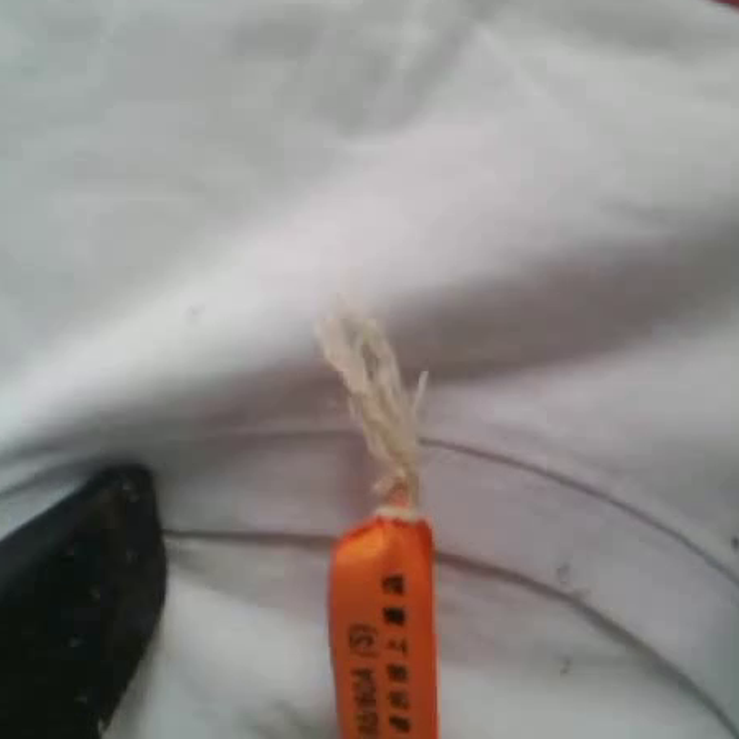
Distance from the claw tips to the orange tag located at (381, 598) is estimated at 2 centimetres.
